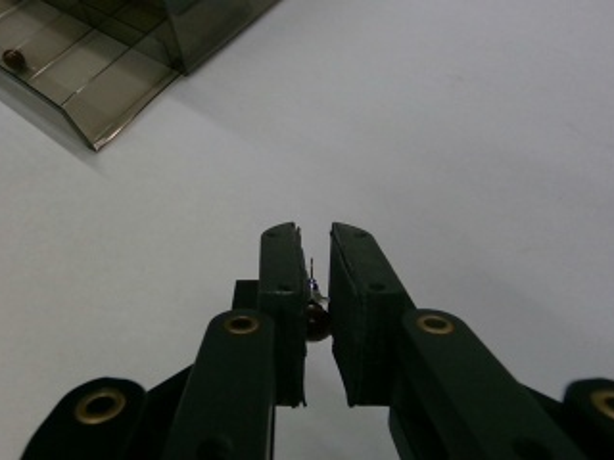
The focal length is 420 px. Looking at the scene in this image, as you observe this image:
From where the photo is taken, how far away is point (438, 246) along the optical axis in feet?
0.57

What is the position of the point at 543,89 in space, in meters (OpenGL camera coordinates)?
(0.120, 0.072, -0.220)

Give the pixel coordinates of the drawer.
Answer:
[77,81]

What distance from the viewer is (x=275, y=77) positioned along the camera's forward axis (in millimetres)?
229

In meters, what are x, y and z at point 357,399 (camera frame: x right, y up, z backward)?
(0.009, -0.032, -0.079)

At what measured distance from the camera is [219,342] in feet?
0.21

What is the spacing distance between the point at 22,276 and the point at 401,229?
0.540ft

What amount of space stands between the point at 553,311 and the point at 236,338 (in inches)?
5.53

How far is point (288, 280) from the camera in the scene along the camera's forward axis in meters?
0.08

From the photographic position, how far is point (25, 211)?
0.19 m

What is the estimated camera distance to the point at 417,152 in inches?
7.89

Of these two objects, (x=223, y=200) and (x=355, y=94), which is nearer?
(x=223, y=200)

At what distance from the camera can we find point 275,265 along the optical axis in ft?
0.27

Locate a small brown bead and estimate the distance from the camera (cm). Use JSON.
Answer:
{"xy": [12, 58], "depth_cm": 22.8}

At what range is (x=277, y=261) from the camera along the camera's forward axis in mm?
84

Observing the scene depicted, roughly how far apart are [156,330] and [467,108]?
0.18 metres

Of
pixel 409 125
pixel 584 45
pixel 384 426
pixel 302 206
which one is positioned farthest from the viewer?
pixel 584 45

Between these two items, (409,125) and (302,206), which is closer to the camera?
(302,206)

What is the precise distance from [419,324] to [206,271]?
117 millimetres
